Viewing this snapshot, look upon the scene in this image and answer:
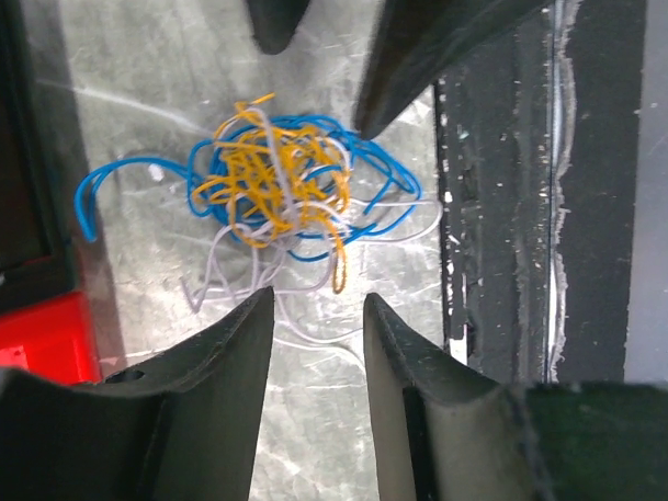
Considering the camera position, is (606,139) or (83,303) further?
(606,139)

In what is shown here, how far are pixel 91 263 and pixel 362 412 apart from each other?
159mm

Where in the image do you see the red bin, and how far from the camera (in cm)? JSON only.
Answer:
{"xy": [35, 337], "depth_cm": 15.2}

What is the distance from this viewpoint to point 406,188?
0.708ft

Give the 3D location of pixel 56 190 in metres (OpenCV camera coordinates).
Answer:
(-0.106, -0.023, 0.162)

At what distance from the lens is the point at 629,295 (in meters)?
0.26

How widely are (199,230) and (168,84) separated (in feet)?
0.21

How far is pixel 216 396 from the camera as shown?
8.0 centimetres

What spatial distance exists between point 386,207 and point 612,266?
0.14 m

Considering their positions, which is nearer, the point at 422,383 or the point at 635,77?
the point at 422,383

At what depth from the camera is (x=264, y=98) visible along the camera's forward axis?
0.627 ft

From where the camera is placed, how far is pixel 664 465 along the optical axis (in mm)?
30

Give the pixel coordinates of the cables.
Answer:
[278, 189]

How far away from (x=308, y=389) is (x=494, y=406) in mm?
204

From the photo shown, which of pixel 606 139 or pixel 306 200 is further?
pixel 606 139

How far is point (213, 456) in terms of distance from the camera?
0.258 ft

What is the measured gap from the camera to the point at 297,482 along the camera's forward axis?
241 mm

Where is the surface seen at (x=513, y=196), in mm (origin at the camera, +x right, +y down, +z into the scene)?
(96, -29, 229)

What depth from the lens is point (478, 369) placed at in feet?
0.82
